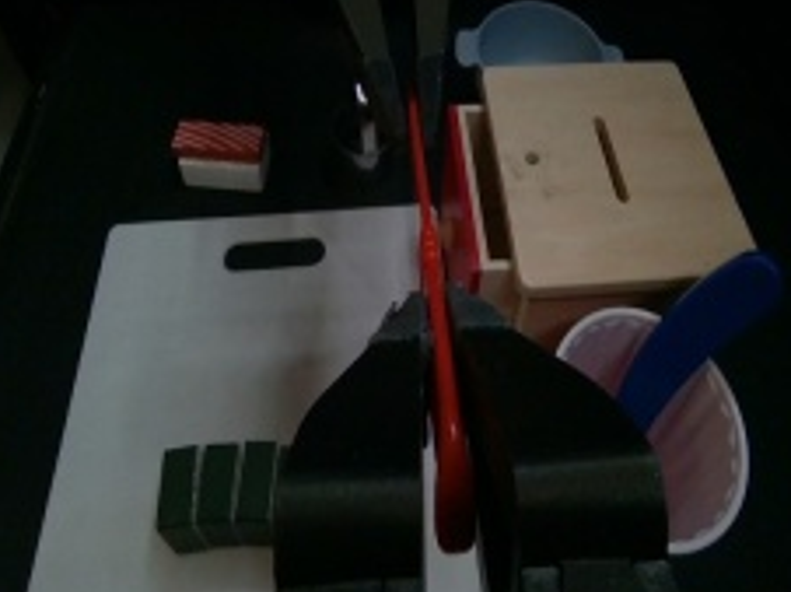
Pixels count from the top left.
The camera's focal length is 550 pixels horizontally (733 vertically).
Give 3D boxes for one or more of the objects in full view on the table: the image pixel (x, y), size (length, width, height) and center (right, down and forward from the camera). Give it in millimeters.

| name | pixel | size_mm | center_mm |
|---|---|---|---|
| red and white block | [215, 155] | [78, 30, 34] | [-147, -97, 469] |

